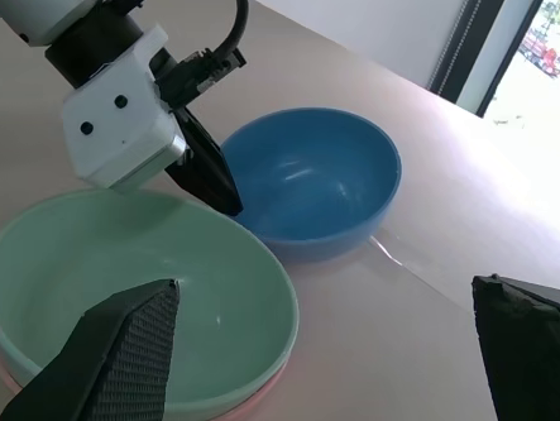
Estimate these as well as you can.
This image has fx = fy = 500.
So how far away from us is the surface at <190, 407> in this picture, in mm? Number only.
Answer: 181
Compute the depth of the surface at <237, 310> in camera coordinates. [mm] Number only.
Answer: 270
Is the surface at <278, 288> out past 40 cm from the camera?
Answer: nope
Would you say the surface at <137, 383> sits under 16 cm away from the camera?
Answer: yep
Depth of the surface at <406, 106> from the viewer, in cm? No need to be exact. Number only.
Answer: 66
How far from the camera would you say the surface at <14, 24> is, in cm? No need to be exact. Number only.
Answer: 25
